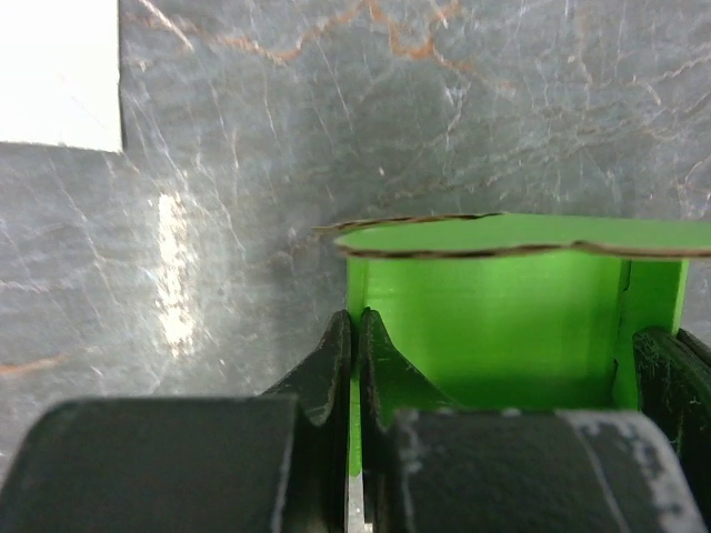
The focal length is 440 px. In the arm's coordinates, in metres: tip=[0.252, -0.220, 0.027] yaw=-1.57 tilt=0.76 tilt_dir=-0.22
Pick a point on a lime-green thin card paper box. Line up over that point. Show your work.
Lime-green thin card paper box: at (517, 310)
Going straight down, the gripper lands at: (346, 312)
Gap right in the picture ~ 0.068 m
Gap up in the picture ~ -0.002 m
Picture right, in the arm's axes = (cos(yaw), sin(yaw)) = (cos(-1.57), sin(-1.57)) = (0.001, -1.000)
Picture up, in the arm's axes = (-sin(yaw), cos(yaw)) = (1.000, 0.001)
Move = gap right * picture right + gap up * picture up = 0.068 * (0.001, -1.000) + (-0.002) * (1.000, 0.001) = (-0.002, -0.068) m
Target = tip + move = (0.252, -0.220) + (-0.002, -0.068) = (0.250, -0.288) m
Length of the move = sqrt((-0.002)**2 + (-0.068)**2) = 0.068 m
Lined up before moving (within 0.02 m)? 0.068 >= 0.02, so no
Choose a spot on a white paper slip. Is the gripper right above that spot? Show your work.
White paper slip: at (58, 44)
Going straight down, the gripper lands at: (346, 312)
Gap right in the picture ~ -0.090 m
Gap up in the picture ~ 0.090 m
Picture right, in the arm's axes = (cos(yaw), sin(yaw)) = (cos(-1.57), sin(-1.57)) = (0.001, -1.000)
Picture up, in the arm's axes = (-sin(yaw), cos(yaw)) = (1.000, 0.001)
Move = gap right * picture right + gap up * picture up = -0.090 * (0.001, -1.000) + 0.090 * (1.000, 0.001) = (0.090, 0.090) m
Target = tip + move = (0.252, -0.220) + (0.090, 0.090) = (0.342, -0.130) m
Length of the move = sqrt(0.090**2 + 0.090**2) = 0.127 m
Lined up (within 0.02 m)? 0.127 >= 0.02, so no
